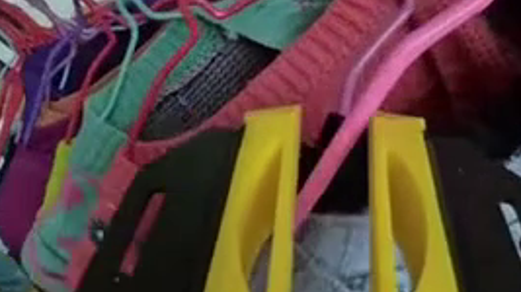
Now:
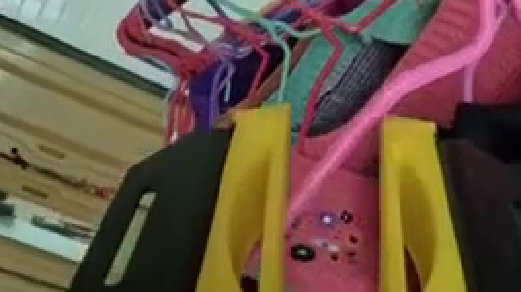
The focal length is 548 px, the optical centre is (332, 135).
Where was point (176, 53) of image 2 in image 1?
[19, 23]
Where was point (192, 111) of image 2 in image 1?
[21, 91]
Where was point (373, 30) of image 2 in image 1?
[241, 25]
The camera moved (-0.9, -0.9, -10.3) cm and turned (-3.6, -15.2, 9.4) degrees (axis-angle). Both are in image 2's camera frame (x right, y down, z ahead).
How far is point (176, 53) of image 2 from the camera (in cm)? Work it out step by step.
Match in image 1: (19, 23)
Lens distortion: too large to triangulate
Depth ≈ 97.9 cm
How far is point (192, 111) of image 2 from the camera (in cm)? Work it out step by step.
Match in image 1: (21, 91)
Lens distortion: too large to triangulate
Depth ≈ 95.1 cm
